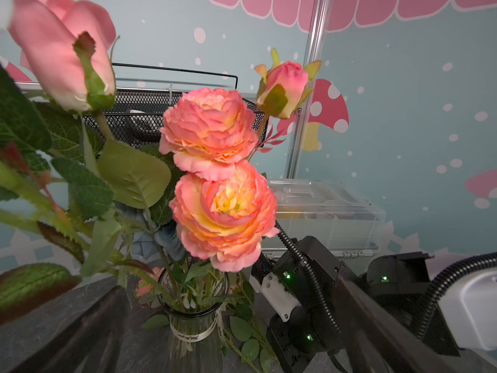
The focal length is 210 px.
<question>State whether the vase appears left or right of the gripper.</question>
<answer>left</answer>
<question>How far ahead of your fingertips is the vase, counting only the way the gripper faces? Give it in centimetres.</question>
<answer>9.2</answer>
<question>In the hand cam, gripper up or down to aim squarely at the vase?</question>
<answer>down</answer>
